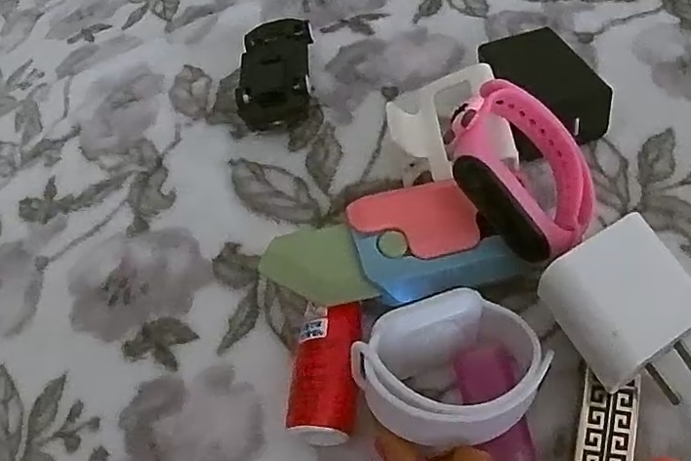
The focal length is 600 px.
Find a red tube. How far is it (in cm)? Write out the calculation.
Position in the image: (325, 373)
Opposite edges: (318, 444), (330, 306)
Size in pixels = sqrt((330 - 318)^2 + (444 - 306)^2) = 139 px
Real size: about 4.8 cm
Distance from the camera = focal length * real size / size in pixels = 600 * 4.8 / 139 = 20.7 cm
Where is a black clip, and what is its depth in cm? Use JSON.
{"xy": [275, 74], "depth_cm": 26.1}
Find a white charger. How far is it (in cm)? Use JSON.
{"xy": [627, 310], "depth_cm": 16.8}
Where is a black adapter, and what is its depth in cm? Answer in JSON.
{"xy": [548, 79], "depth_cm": 22.6}
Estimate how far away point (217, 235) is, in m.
0.258
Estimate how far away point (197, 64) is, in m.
0.307
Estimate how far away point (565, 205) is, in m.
0.210
